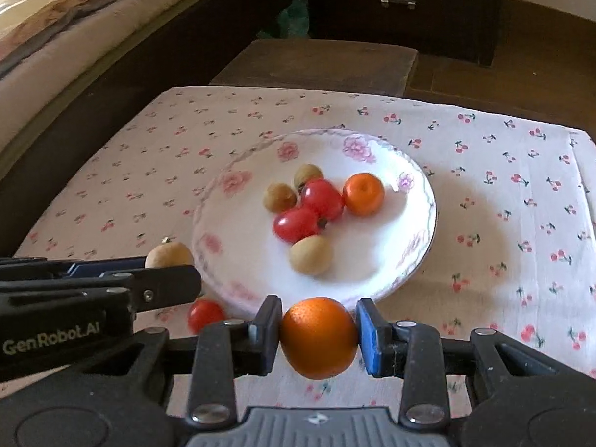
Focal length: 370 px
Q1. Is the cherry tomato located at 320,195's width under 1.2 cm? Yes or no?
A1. no

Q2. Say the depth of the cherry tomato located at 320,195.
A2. It's about 27.7 cm away.

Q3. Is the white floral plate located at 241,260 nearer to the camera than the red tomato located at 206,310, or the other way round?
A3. It's the red tomato.

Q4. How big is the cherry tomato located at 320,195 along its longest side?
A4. It measures roughly 3.5 cm.

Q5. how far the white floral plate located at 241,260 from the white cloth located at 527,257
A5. ~22.3 cm

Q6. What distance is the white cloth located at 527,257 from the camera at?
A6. I'd say 25.1 cm.

